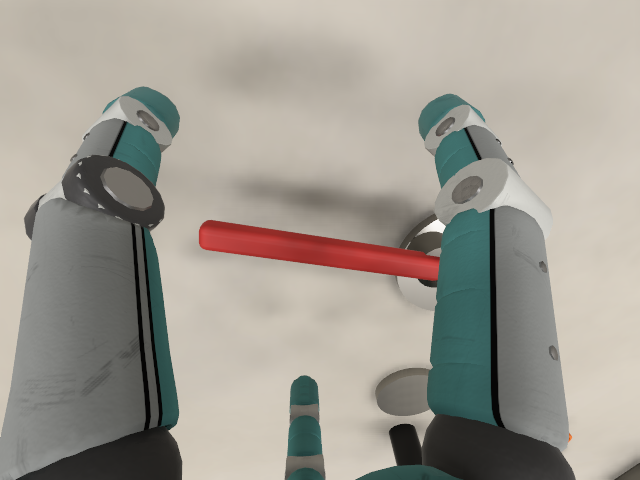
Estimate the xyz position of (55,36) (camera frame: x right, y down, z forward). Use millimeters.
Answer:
(-126, -97, 133)

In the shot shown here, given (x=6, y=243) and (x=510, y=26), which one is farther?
(x=6, y=243)

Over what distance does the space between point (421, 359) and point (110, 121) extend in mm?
288

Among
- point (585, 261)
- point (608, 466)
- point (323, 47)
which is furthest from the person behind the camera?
point (608, 466)

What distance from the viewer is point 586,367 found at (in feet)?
0.952

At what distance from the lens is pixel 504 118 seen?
0.164 metres

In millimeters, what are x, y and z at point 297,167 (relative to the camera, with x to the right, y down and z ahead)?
(-14, -44, 171)

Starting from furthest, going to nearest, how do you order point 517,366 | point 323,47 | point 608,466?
point 608,466 → point 323,47 → point 517,366

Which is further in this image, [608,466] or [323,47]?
[608,466]

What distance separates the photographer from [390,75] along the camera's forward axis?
0.490ft

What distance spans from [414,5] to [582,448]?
0.565m

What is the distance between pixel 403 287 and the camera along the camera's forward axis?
0.212 meters

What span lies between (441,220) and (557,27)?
0.161 metres

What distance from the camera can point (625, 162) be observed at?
18.1 centimetres

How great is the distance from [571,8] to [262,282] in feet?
0.775

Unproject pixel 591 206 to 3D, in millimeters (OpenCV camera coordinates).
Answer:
(191, -24, 196)

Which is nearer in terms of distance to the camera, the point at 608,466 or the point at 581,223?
the point at 581,223

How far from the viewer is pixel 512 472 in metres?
0.033

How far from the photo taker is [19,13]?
12.9 centimetres

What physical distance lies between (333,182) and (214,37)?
0.096 metres

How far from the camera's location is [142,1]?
12.9 centimetres

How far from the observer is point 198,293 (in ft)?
0.702

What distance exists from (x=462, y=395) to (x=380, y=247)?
0.111m
